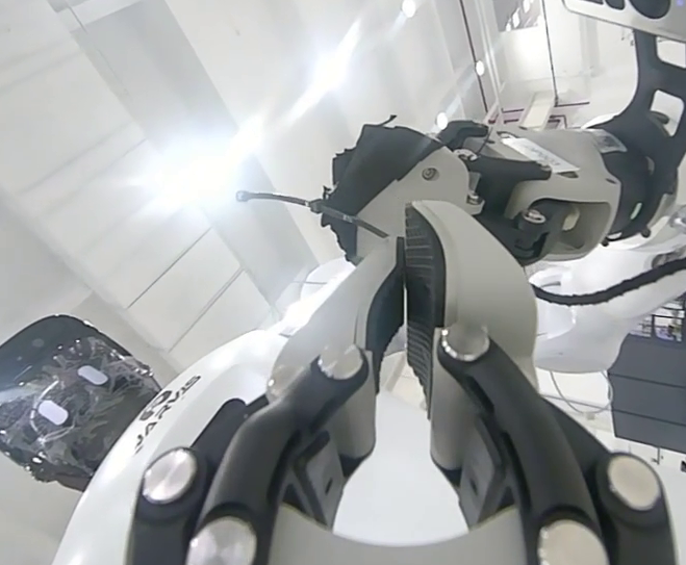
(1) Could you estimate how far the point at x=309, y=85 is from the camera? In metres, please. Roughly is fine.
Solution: 5.4
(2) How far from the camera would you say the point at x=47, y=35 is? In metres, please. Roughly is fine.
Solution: 3.8
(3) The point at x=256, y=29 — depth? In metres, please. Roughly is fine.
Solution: 4.8
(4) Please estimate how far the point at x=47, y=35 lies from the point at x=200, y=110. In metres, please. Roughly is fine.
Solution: 1.4
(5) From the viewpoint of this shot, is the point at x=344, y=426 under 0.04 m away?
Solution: No.
